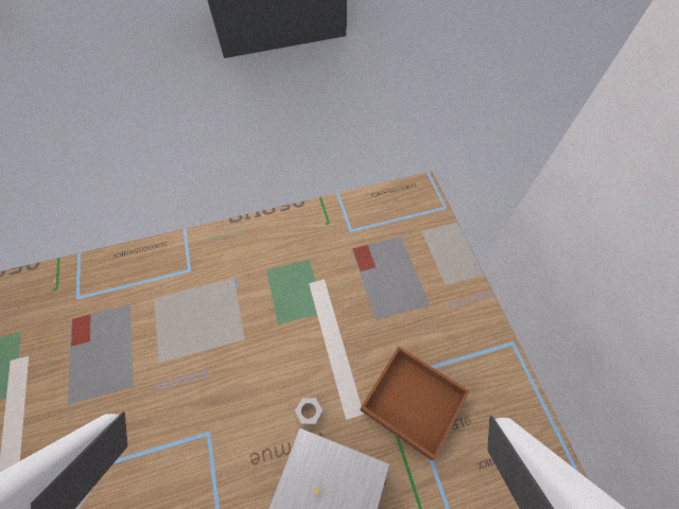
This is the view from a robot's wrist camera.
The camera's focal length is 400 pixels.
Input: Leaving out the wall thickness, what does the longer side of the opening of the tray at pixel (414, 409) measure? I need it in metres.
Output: 0.082
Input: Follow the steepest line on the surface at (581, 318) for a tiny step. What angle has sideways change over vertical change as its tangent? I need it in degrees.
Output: 0
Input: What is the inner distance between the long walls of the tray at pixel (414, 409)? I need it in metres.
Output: 0.073
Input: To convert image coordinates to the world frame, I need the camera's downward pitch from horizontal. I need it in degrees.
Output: 61
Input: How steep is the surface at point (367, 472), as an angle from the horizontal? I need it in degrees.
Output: 0
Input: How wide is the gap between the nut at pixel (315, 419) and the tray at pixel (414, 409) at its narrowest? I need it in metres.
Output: 0.041
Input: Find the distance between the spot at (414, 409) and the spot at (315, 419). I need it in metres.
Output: 0.109
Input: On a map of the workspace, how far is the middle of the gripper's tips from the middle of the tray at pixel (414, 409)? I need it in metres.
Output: 0.106
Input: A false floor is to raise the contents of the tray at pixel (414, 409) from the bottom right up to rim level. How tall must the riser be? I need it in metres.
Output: 0.020
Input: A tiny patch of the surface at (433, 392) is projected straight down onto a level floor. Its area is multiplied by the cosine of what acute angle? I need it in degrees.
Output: 0
